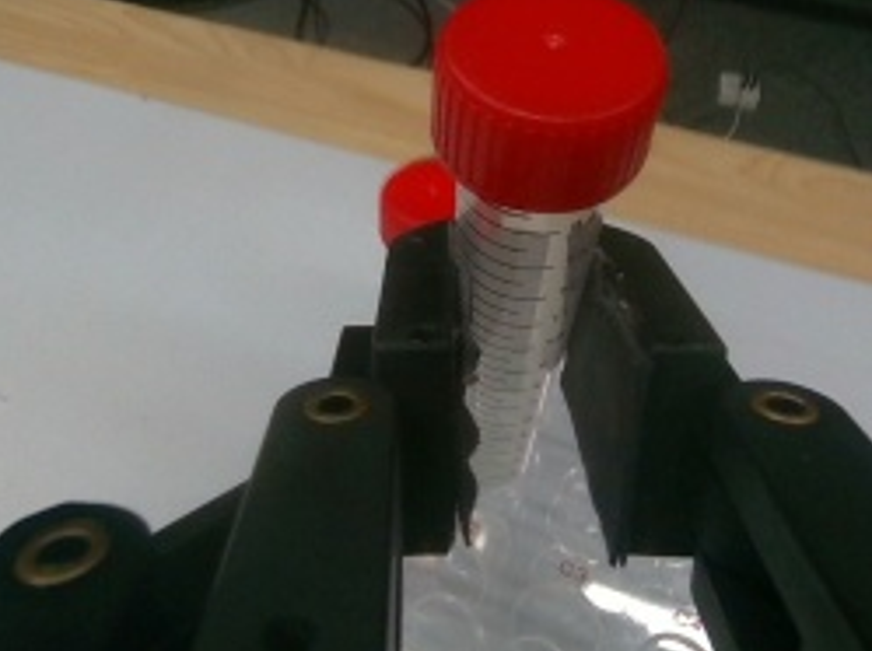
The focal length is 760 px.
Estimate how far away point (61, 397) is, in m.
0.259
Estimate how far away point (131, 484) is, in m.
0.238
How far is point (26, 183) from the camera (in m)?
0.328
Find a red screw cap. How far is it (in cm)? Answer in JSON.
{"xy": [551, 57], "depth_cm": 5.6}
